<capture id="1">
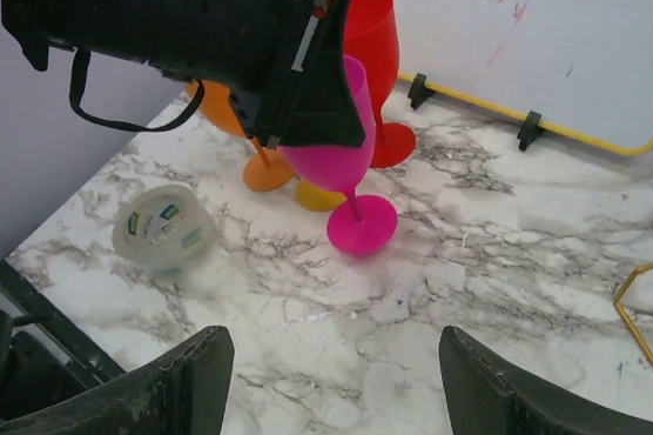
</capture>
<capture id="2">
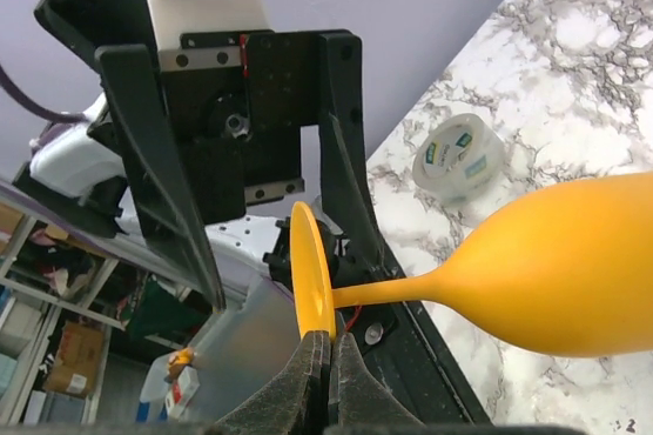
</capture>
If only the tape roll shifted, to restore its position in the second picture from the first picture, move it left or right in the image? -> right
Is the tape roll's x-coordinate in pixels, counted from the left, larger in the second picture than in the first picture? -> yes
